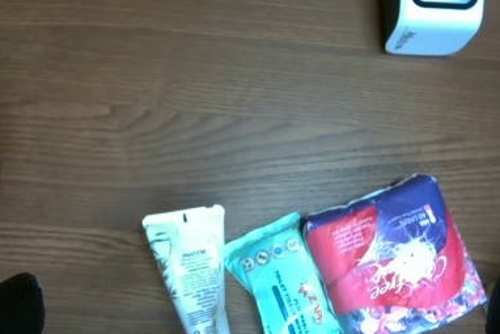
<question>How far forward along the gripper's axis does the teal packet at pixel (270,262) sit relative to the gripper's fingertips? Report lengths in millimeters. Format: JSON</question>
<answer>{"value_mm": 229}</answer>
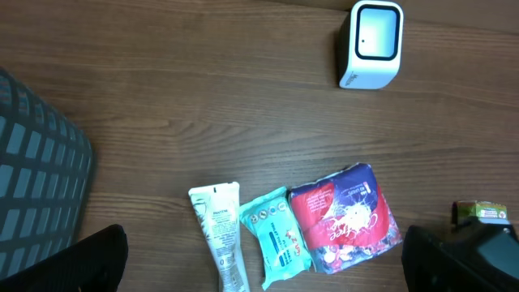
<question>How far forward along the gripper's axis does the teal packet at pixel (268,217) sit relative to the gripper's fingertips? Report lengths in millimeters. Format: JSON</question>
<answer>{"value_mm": 231}</answer>
